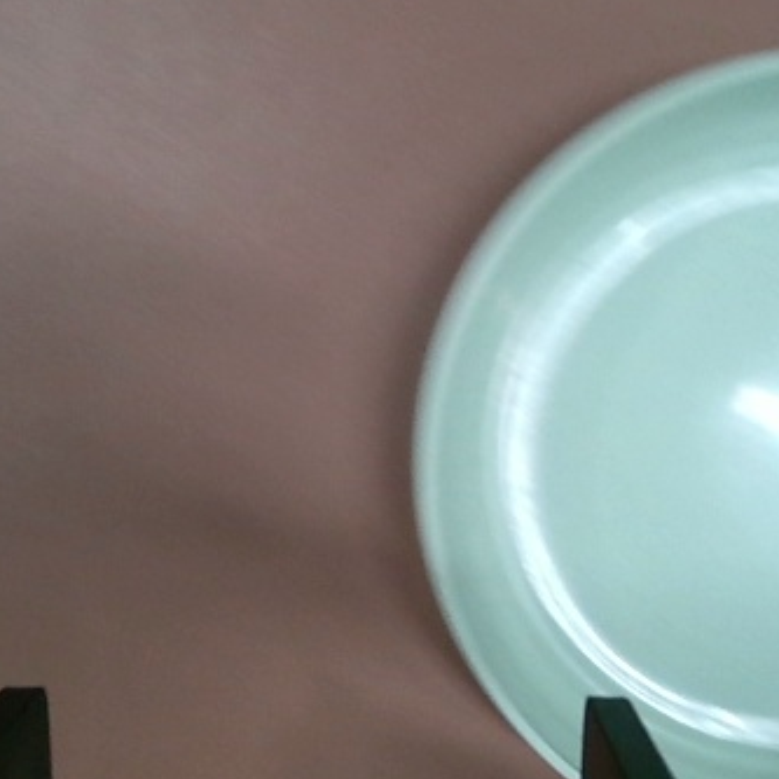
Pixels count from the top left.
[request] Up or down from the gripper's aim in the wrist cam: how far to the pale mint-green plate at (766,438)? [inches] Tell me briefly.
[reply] Go 1.8 inches up.
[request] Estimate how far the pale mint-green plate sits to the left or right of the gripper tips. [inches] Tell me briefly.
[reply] Around 4.4 inches to the right.
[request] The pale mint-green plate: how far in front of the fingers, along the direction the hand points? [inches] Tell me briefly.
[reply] Approx. 2.9 inches.
